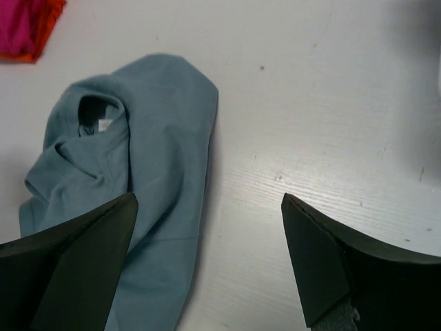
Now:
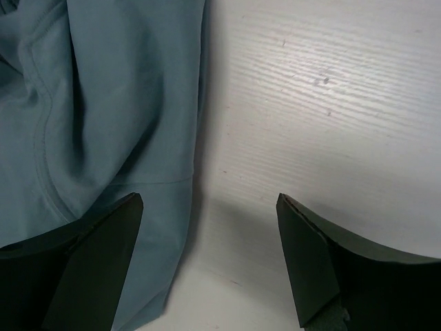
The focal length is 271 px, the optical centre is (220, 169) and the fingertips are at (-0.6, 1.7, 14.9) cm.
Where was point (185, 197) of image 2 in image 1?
[191, 250]
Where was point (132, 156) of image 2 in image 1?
[159, 222]
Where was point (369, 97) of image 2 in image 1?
[305, 186]
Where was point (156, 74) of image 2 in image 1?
[180, 171]
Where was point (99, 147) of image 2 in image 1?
[139, 213]
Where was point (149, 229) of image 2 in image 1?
[163, 277]
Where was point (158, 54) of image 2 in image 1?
[182, 160]
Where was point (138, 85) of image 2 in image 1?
[169, 176]
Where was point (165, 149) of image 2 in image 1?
[181, 217]
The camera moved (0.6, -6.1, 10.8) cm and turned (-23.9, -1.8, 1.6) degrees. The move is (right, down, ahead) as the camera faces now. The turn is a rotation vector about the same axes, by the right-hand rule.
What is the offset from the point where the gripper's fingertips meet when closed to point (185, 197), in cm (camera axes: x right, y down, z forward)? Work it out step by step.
Same point in image 1: (191, 250)
Lens distortion: small
Corrected for the turn = (191, 250) rotated by (23.9, 1.8, -1.6) degrees = (201, 135)
Parallax in y = 135 − 197 = -62 px
Pixels from centre = 135 − 169 = -34 px
Depth = (focal length × move down − pixels from centre × move ahead) / parallax = (271 × (-6.1) − (-34) × 10.8) / (-62) = (-1653.1 − (-367.2)) / (-62) = -1285.9 / (-62) = 20.7 cm
Right of the camera = (x − centre x) × depth / focal length = (185 − 220) × 20.7 / 271 = -2.7 cm
Down from the camera = (y − centre y) × depth / focal length = (197 − 169) × 20.7 / 271 = 2.1 cm
Offset = (right, down, depth) − fingertips = (-2.7, 2.1, 20.7) − (-0.6, 1.7, 14.9) = (-2.1, 0.4, 5.8) cm
If I closed now, would that point be between the fingertips? no
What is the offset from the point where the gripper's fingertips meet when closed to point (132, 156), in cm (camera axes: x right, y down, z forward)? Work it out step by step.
Same point in image 1: (159, 222)
Lens distortion: small
Corrected for the turn = (159, 222) rotated by (23.9, 1.8, -1.6) degrees = (168, 109)
Parallax in y = 109 − 156 = -47 px
Pixels from centre = 109 − 169 = -60 px
Depth = (focal length × move down − pixels from centre × move ahead) / parallax = (271 × (-6.1) − (-60) × 10.8) / (-47) = (-1653.1 − (-648)) / (-47) = -1005.1 / (-47) = 21.4 cm
Right of the camera = (x − centre x) × depth / focal length = (132 − 220) × 21.4 / 271 = -6.9 cm
Down from the camera = (y − centre y) × depth / focal length = (156 − 169) × 21.4 / 271 = -1.0 cm
Offset = (right, down, depth) − fingertips = (-6.9, -1.0, 21.4) − (-0.6, 1.7, 14.9) = (-6.3, -2.7, 6.5) cm
If I closed now, would that point be between the fingertips? no
